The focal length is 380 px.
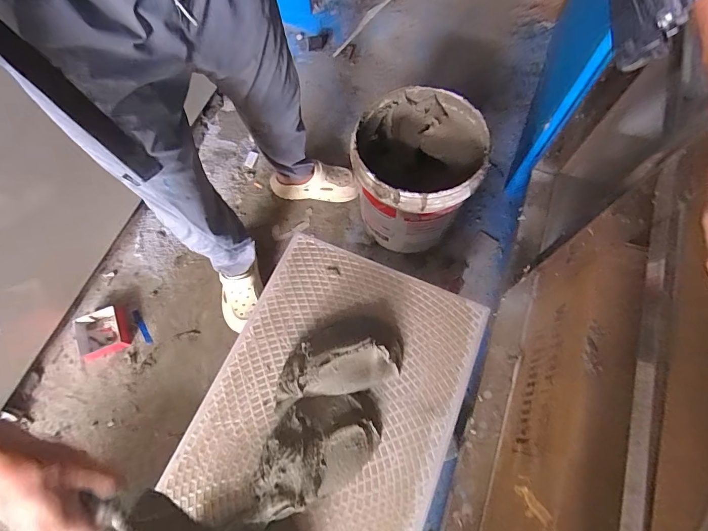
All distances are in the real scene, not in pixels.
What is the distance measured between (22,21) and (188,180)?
26.1cm

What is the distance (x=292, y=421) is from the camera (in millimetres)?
606

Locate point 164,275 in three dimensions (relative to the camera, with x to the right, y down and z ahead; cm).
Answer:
(-57.8, 3.0, 116.2)

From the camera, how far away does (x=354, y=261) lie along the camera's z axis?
74.7 cm

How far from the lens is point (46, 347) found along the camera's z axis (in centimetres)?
106.5

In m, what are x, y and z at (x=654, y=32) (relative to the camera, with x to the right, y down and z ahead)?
(0.216, -0.168, 0.275)

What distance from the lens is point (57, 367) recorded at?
1.051 meters

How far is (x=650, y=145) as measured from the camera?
846 millimetres

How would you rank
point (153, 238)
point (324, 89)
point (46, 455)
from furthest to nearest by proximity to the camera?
point (324, 89) → point (153, 238) → point (46, 455)

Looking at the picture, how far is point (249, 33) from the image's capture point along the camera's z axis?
1.888 feet

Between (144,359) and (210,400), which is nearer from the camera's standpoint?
(210,400)

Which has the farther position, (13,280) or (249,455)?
(13,280)

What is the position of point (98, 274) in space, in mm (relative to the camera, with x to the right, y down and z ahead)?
(-776, 27, 1156)

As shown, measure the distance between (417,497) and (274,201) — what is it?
3.154 ft

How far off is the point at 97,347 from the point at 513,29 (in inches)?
75.49

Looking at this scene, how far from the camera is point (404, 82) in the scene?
4.869ft

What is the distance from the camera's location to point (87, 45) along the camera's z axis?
16.38 inches

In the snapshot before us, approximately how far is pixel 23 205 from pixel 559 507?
151.5 centimetres

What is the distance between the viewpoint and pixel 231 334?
107.5 cm

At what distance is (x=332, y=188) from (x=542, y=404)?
84.0 cm

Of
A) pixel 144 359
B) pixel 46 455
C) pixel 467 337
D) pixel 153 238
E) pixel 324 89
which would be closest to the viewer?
pixel 46 455

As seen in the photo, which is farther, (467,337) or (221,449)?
(467,337)

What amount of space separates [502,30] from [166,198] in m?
1.633
